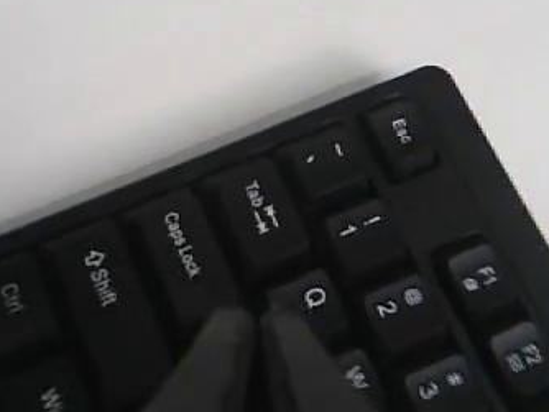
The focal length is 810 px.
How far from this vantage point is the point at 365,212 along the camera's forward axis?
18.1cm

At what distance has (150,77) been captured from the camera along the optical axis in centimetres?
20.9

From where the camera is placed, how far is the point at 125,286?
0.565 feet

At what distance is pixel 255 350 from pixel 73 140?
118mm

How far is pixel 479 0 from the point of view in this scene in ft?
0.74

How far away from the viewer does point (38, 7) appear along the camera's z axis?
212 millimetres

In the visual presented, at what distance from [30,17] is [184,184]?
68mm

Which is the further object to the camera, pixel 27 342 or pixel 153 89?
pixel 153 89

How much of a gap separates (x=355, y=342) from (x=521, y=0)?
11.2 cm

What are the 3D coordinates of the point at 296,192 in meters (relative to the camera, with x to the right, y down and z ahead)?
(0.005, -0.003, 0.183)

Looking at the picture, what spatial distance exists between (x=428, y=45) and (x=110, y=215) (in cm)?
9.9

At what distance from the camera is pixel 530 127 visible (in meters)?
0.21

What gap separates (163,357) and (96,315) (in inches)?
0.66

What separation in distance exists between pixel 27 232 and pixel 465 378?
0.10 m

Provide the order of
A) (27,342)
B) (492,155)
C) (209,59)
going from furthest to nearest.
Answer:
(209,59), (492,155), (27,342)

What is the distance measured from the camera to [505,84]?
218mm

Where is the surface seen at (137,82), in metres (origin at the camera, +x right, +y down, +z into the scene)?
(-0.036, -0.032, 0.208)

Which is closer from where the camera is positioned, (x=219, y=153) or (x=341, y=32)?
(x=219, y=153)

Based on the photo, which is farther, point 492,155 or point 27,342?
point 492,155

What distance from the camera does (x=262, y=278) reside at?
0.18 m

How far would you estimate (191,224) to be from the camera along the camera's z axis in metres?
0.18

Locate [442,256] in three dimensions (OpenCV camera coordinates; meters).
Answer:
(0.037, 0.011, 0.181)

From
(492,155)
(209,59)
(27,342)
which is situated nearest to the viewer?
(27,342)
